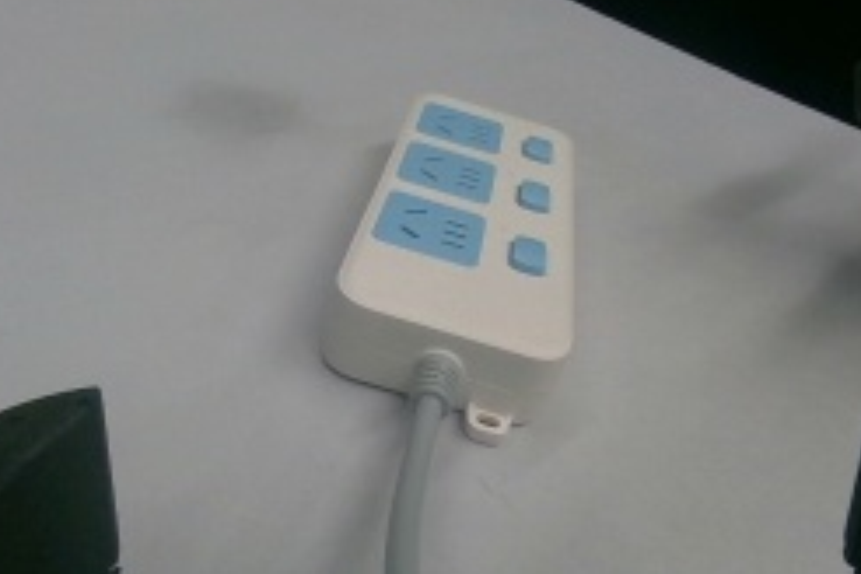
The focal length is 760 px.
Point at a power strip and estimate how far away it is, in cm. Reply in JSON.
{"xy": [456, 264], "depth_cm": 23.5}
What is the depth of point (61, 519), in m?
0.077
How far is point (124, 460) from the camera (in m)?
0.192
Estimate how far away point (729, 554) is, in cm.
21.2
